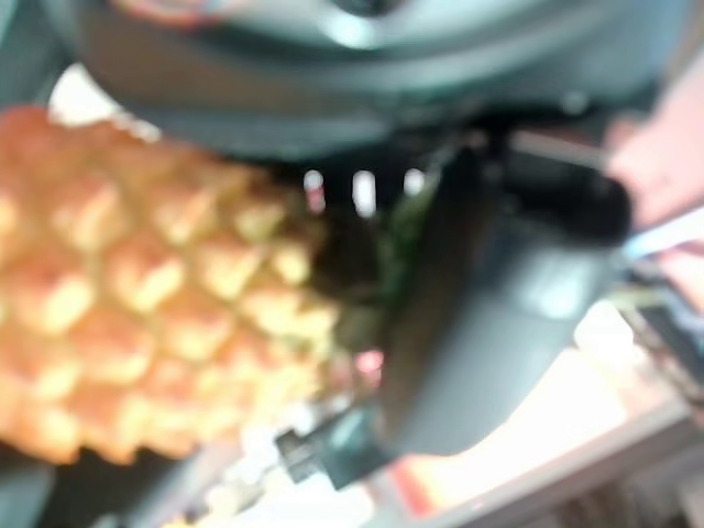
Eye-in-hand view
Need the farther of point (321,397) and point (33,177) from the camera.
Point (321,397).

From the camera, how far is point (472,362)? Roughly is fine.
About 6 cm.

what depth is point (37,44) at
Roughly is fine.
About 23 cm.

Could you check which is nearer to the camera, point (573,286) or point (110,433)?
Point (573,286).

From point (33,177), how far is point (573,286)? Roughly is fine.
About 10 cm.

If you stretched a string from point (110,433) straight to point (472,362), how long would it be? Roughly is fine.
About 8 cm.

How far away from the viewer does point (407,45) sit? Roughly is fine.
About 5 cm.

